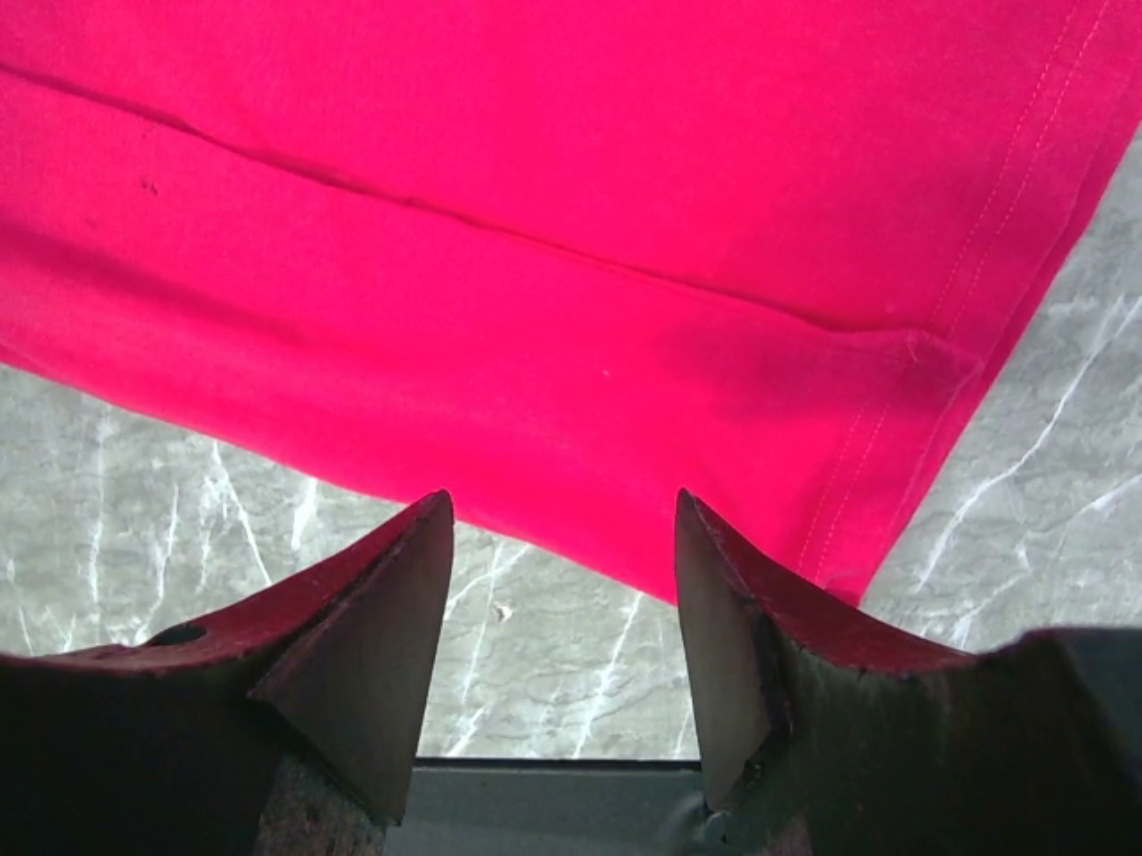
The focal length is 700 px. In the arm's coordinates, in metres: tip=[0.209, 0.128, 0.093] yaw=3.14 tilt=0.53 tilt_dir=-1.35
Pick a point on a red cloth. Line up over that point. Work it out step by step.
Red cloth: at (561, 263)
Spot straight below the gripper: (603, 395)
Offset right in the picture ≈ -0.013 m
Offset up in the picture ≈ 0.042 m
Picture right, in the arm's axes = (cos(yaw), sin(yaw)) = (cos(3.14), sin(3.14)) = (-1.000, 0.002)
Picture up, in the arm's axes = (-sin(yaw), cos(yaw)) = (-0.002, -1.000)
Move = offset right × picture right + offset up × picture up = -0.013 × (-1.000, 0.002) + 0.042 × (-0.002, -1.000) = (0.013, -0.042) m
New position = tip + move = (0.209, 0.128) + (0.013, -0.042) = (0.222, 0.086) m
Length of the move = √(0.013² + (-0.042)²) = 0.044 m
Already lined up (within 0.02 m)? 0.044 ≥ 0.02, so no
